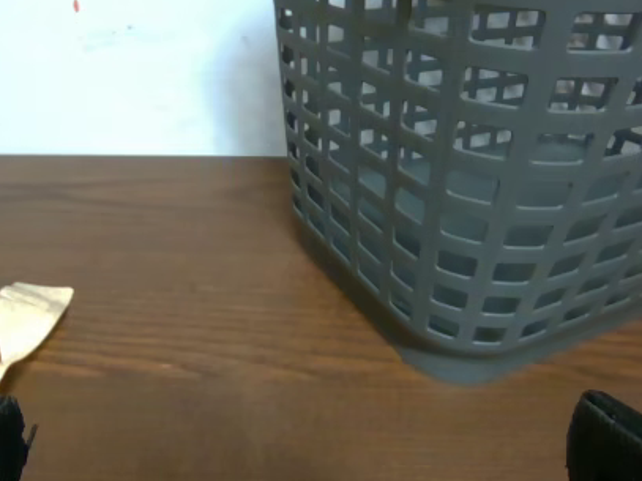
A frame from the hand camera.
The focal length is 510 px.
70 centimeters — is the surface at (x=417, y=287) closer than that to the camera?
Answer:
Yes.
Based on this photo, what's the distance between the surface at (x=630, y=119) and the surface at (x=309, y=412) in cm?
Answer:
21.3 centimeters.
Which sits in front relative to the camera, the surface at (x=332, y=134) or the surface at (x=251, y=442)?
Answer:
The surface at (x=251, y=442).
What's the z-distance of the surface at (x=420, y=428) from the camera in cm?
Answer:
29.6 centimeters.
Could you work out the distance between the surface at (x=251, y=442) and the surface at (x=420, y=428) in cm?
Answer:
9.6 centimeters.
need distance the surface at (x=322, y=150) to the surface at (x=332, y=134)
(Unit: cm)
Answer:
2.2 centimeters.
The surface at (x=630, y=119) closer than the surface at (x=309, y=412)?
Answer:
Yes.
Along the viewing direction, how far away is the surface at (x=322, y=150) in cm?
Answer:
34.4 centimeters.
